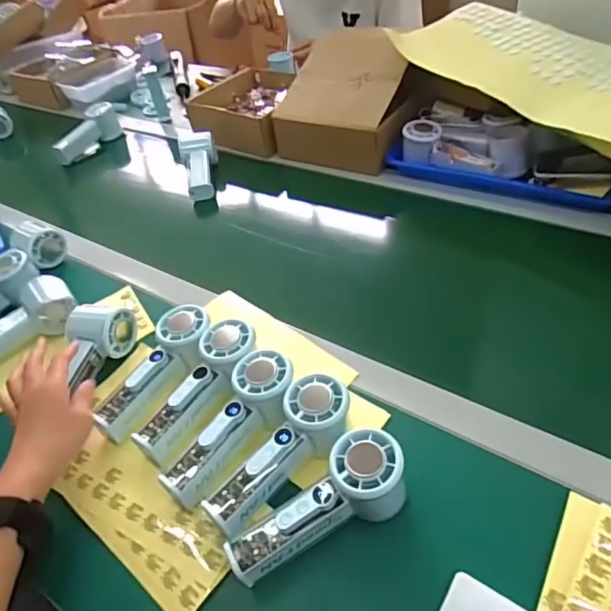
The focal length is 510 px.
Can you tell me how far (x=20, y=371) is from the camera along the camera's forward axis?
501 mm

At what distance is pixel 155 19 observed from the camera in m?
1.626

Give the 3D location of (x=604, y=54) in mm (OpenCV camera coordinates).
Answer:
(406, -340, 694)

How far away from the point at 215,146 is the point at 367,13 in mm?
598

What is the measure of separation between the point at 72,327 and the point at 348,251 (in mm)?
717

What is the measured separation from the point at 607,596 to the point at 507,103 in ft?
1.771

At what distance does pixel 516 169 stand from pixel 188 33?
1.367m

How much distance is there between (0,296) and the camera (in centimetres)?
66.2

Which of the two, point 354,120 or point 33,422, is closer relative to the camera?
point 33,422

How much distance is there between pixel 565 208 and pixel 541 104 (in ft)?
0.446

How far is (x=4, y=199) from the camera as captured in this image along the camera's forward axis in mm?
1360

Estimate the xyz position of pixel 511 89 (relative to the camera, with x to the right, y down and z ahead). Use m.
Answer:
(0.263, -0.275, 0.652)

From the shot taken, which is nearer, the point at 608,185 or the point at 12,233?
the point at 608,185

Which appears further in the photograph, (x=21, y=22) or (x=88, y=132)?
(x=21, y=22)

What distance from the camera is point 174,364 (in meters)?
0.529

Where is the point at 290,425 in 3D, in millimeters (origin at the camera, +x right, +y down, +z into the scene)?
(-13, 103, 440)

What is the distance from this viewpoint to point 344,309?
4.363 feet

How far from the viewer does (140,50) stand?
1301 millimetres

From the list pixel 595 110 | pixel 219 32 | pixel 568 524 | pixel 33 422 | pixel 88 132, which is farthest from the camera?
pixel 219 32

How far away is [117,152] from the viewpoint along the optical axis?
1.064 metres

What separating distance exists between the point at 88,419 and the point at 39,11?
1.310 metres

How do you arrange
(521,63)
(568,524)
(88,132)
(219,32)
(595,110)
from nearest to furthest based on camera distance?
(568,524), (595,110), (521,63), (88,132), (219,32)

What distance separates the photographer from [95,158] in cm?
103.4
